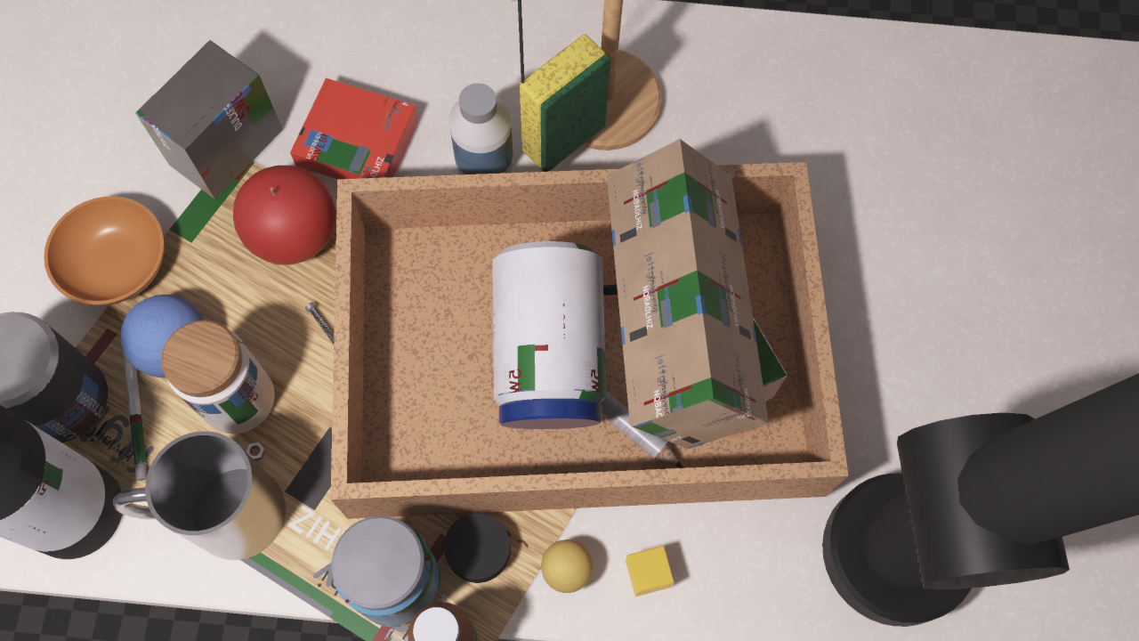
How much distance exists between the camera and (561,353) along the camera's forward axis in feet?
2.775

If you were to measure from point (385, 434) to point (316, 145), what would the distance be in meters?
0.261

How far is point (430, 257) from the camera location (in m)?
0.990

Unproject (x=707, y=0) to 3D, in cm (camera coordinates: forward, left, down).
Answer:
(213.0, -25.4, -58.6)

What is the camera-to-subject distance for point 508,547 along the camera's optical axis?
35.00 inches

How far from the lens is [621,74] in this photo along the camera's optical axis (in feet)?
3.431

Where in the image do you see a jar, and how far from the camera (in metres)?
(385, 571), 0.796 metres

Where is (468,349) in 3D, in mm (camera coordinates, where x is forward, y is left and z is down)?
(962, 84, 24)

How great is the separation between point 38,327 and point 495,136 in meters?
0.376

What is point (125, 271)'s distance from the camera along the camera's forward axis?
981 millimetres

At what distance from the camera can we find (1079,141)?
1.045 m

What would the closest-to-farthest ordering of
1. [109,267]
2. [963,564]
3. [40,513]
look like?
[963,564] → [40,513] → [109,267]

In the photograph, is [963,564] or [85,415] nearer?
[963,564]

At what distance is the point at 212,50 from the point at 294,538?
403 millimetres

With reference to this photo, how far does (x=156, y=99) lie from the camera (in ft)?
3.081

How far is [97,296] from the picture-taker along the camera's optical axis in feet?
3.171

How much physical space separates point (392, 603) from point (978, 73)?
70.6cm

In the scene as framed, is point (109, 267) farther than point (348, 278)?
Yes

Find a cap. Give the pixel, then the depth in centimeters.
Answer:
(477, 547), 88.8 centimeters
